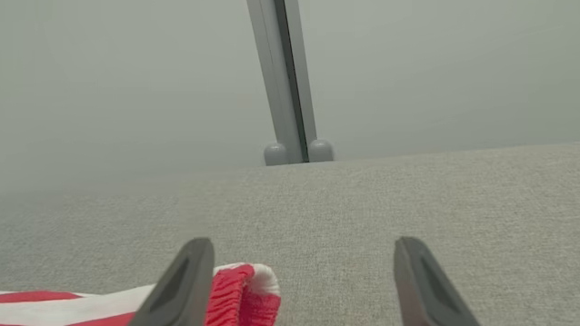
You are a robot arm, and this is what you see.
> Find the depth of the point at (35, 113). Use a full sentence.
The point at (35, 113) appears at a camera distance of 78 cm.
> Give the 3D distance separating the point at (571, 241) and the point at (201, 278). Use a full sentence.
The estimated distance from the point at (201, 278) to the point at (571, 241) is 24 cm.
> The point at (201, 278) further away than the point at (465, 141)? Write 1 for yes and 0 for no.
0
